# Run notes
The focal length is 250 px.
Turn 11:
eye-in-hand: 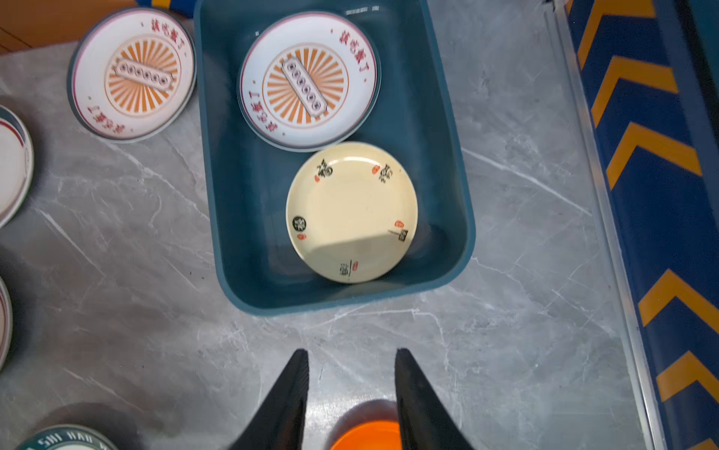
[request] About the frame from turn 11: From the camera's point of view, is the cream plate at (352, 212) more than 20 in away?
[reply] No
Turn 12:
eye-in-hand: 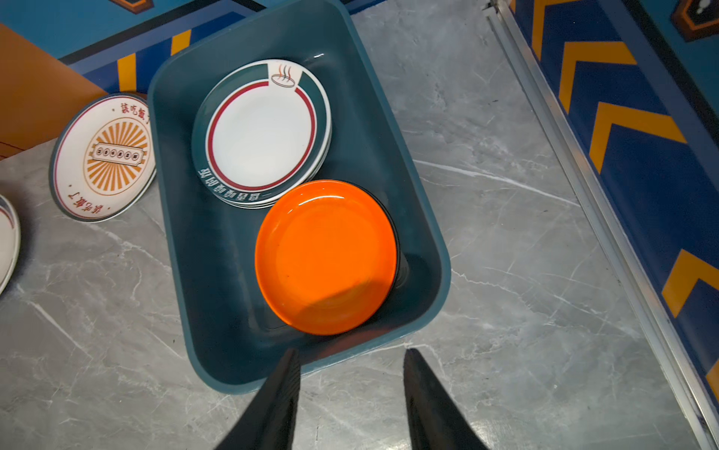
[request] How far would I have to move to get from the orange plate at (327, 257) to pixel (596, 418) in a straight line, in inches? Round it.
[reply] 12 in
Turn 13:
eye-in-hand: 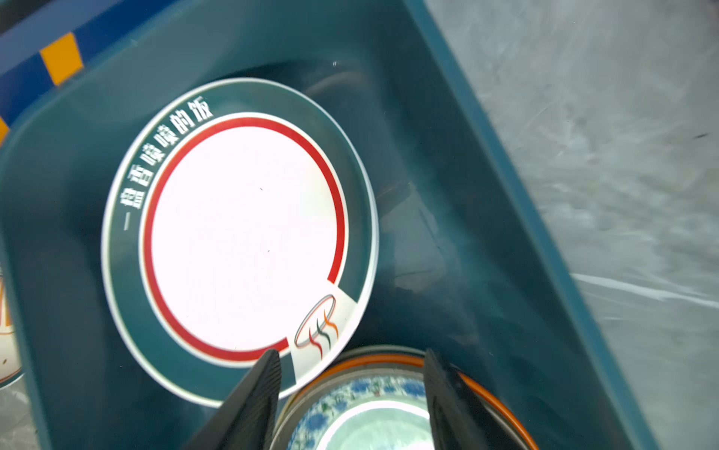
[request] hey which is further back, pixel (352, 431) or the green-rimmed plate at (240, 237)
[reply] The green-rimmed plate at (240, 237)
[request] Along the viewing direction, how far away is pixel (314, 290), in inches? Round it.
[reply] 6 in
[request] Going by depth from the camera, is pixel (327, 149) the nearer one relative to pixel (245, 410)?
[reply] No
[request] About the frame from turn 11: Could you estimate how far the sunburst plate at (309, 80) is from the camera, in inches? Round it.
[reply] 12 in
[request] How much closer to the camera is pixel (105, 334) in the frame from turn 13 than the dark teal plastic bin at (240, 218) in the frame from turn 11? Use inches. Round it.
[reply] 5 in
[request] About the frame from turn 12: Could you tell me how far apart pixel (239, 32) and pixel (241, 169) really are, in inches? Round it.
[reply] 6 in
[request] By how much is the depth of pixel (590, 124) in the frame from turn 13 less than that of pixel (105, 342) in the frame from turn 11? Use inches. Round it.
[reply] 6 in
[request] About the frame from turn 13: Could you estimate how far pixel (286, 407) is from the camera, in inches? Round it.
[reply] 6 in
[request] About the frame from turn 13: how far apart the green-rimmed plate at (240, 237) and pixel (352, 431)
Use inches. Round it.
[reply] 5 in
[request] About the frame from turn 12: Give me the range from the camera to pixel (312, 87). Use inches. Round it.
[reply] 12 in
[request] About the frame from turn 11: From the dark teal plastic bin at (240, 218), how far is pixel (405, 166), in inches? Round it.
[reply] 8 in
